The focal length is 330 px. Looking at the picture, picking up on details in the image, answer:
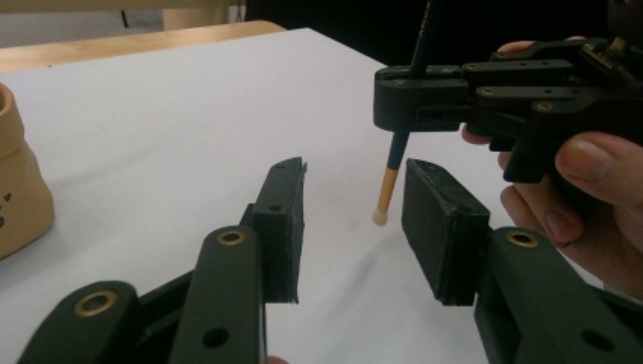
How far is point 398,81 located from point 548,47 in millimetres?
82

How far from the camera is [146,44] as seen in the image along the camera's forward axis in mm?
439

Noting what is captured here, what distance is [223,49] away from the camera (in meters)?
0.437

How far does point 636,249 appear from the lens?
15.1 cm

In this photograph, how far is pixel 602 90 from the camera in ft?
0.431

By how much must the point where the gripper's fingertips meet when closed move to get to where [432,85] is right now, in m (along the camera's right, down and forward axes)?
(0.038, -0.043, 0.029)

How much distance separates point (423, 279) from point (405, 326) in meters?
0.040

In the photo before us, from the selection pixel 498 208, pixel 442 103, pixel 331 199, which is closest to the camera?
pixel 442 103

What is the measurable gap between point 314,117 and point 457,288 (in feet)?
0.965

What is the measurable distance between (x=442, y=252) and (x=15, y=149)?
0.625 ft

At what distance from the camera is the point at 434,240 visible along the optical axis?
8.3 cm

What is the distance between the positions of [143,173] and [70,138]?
0.067 meters

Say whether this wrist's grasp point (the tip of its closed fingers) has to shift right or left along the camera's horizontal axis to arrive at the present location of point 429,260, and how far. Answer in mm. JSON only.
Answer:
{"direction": "right", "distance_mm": 19}

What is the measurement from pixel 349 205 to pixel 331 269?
0.065m

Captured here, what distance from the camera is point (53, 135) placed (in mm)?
248

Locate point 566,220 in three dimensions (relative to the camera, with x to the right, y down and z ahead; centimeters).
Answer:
(12.3, 1.9, 16.4)

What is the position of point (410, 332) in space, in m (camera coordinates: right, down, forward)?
(0.052, 0.088, 0.192)

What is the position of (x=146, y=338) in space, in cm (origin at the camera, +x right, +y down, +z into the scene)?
(-3.3, 2.9, 6.1)

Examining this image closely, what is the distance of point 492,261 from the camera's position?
70mm

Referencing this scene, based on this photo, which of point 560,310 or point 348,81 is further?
point 348,81

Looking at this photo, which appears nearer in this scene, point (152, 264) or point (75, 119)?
point (152, 264)

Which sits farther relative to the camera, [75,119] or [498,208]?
[498,208]

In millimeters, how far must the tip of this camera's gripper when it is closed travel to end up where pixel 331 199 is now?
154

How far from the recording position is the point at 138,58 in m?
0.369

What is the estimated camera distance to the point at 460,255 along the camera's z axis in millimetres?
77

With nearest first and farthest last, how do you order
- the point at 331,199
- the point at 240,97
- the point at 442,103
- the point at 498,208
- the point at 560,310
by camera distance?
the point at 560,310
the point at 442,103
the point at 331,199
the point at 498,208
the point at 240,97

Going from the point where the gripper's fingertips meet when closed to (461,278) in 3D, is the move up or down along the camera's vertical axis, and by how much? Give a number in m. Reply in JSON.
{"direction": "down", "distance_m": 0.021}
